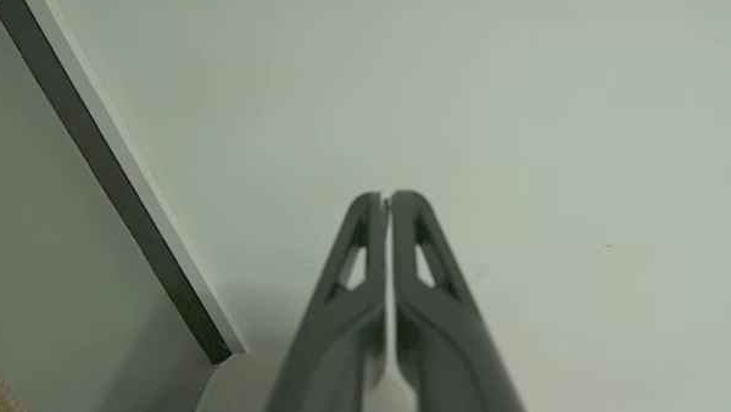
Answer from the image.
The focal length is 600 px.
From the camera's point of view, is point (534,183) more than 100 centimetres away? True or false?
False.

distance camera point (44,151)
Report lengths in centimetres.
Roughly 68.1 centimetres.

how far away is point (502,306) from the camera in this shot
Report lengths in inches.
The depth is 32.5 inches.

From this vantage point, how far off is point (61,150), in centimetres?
70.6 centimetres.

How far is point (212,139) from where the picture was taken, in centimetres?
That's 71.2 centimetres.

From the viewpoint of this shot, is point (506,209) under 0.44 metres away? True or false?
False.

